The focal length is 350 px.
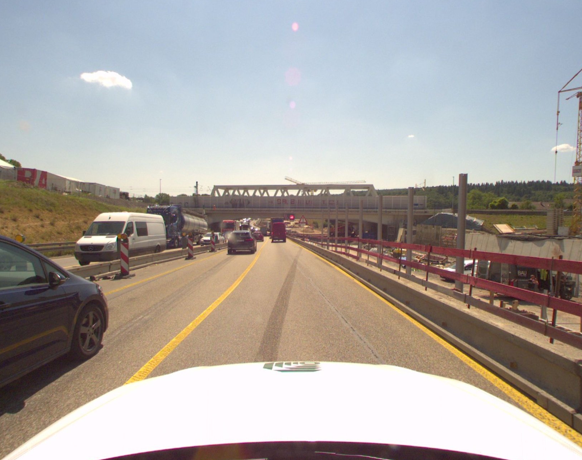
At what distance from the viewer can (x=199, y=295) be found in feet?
27.4

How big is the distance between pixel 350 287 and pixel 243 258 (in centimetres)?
1129

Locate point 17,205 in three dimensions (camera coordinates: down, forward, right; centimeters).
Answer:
(-199, 2904, -2315)

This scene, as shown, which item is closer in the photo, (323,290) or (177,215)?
(323,290)

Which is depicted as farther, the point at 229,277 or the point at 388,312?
the point at 229,277

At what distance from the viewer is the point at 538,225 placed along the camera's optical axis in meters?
77.7

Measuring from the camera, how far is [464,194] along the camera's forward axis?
13.7m

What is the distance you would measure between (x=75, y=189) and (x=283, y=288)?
59278mm

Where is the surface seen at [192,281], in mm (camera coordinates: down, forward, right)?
(1570, 10712, -3062)

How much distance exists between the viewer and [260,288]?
30.6 ft

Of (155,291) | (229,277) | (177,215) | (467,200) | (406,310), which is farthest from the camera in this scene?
(177,215)

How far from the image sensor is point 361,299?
25.0 feet

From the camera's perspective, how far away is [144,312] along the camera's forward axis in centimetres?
660

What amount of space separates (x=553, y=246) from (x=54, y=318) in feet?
142

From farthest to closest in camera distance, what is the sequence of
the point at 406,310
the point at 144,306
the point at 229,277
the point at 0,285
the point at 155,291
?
the point at 229,277 > the point at 155,291 > the point at 144,306 > the point at 406,310 > the point at 0,285

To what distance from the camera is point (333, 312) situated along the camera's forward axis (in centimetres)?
656

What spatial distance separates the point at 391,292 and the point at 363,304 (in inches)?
33.1

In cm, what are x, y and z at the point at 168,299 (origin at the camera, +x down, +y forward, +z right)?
(157, 794, -282)

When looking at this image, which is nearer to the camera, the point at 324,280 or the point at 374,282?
the point at 374,282

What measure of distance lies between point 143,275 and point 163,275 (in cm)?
71

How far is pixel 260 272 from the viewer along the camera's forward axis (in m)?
13.1

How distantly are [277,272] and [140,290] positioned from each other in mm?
5061

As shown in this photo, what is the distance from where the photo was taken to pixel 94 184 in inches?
2492
